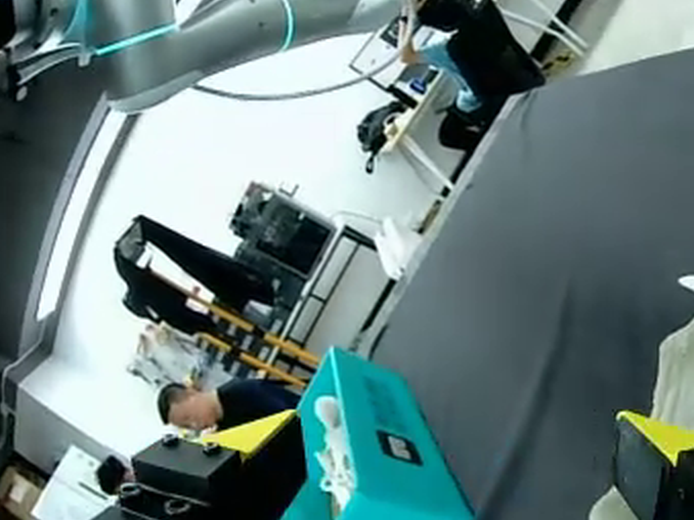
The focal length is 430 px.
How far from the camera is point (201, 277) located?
2.368 metres

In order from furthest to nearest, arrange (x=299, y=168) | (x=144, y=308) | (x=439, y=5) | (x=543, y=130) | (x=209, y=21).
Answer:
(x=299, y=168), (x=144, y=308), (x=439, y=5), (x=543, y=130), (x=209, y=21)

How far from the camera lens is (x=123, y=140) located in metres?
2.989

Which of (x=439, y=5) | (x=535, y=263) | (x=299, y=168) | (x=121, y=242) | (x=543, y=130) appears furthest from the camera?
(x=299, y=168)

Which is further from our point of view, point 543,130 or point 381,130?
point 381,130

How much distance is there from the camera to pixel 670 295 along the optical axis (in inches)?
11.75

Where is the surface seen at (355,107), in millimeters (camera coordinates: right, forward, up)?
(24, 3059, 1114)

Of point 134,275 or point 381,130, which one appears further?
point 381,130

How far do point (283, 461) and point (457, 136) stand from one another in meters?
2.662

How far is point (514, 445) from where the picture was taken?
1.310 ft

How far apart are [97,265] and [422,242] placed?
316.6 cm

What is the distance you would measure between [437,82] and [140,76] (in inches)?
91.60

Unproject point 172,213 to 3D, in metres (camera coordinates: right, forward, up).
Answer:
(-1.355, 3.127, 0.337)

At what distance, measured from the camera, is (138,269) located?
87.00 inches

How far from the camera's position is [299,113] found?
3.044 meters

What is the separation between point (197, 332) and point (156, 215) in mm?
1091

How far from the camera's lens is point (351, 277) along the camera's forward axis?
10.838ft

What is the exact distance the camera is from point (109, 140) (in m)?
2.711

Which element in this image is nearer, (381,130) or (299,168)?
(381,130)

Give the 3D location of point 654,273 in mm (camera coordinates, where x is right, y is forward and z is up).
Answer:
(283, 330, -13)

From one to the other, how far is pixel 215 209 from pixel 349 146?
1096 millimetres

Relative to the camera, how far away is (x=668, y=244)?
325 mm

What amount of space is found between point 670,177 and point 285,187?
2.929m
